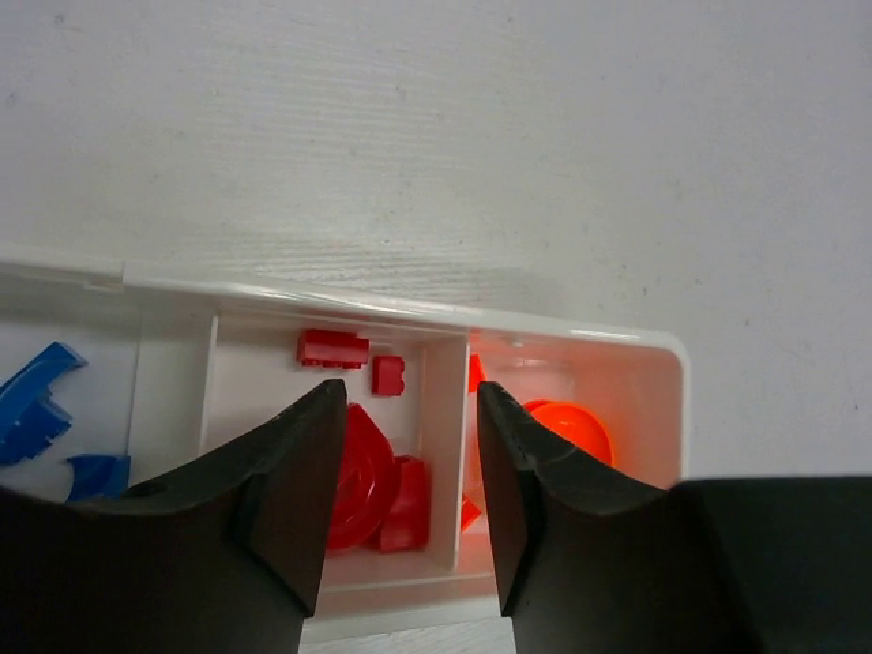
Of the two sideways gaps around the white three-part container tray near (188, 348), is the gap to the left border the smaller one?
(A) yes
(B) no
A
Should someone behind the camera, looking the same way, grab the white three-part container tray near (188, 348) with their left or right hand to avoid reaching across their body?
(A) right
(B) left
B
